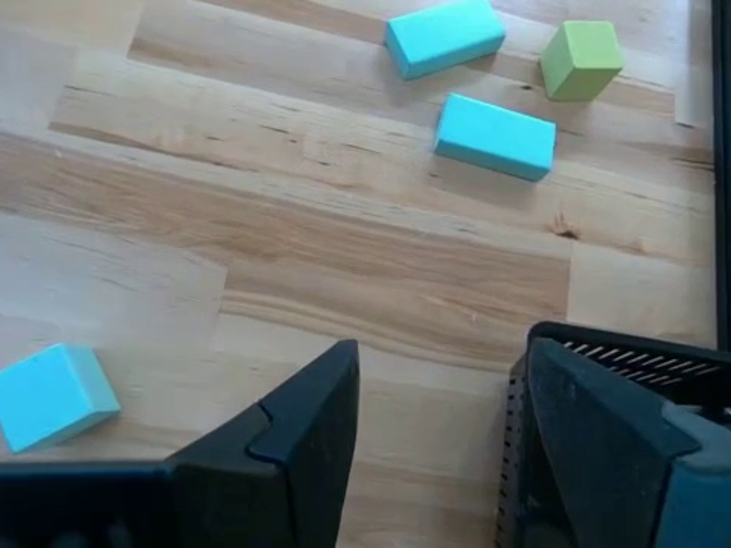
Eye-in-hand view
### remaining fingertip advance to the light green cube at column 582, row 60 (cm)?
about 19.0 centimetres

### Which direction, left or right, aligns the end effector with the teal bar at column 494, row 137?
right

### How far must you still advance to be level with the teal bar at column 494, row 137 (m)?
about 0.173 metres

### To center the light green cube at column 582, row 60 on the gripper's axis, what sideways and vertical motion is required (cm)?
right by 8.3 centimetres, up by 7.1 centimetres

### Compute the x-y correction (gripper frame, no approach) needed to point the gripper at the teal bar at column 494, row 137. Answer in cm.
right by 3.6 centimetres, up by 3.2 centimetres

